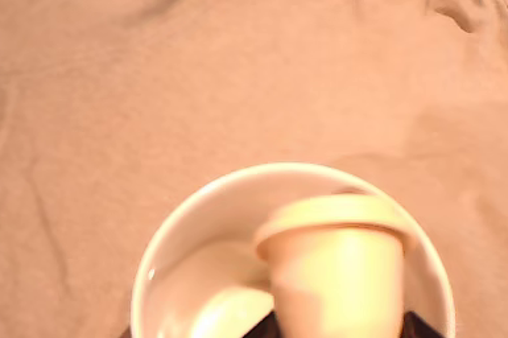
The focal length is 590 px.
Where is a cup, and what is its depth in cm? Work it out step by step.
Location: (331, 248)
Edge pixels: (275, 309), (401, 297)
Size in the image = √((401 − 275)² + (309 − 297)²) = 127 px
Actual size ≈ 2.6 cm
Depth = focal length × actual size / size in the image = 590 × 2.6 / 127 = 12.1 cm
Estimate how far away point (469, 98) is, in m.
0.292
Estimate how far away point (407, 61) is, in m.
0.295
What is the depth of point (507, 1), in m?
0.310
